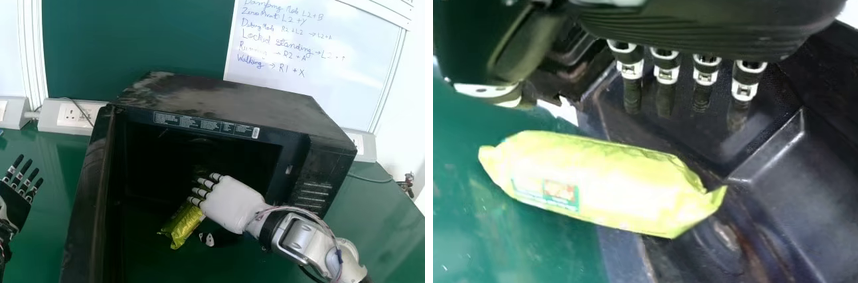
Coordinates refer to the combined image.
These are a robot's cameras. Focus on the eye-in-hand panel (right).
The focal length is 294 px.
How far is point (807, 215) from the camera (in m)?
0.41
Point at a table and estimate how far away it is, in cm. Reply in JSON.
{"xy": [503, 266], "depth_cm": 13.5}
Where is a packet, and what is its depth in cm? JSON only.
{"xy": [598, 177], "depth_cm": 16.9}
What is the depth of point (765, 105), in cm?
45.5
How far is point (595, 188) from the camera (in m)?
0.17
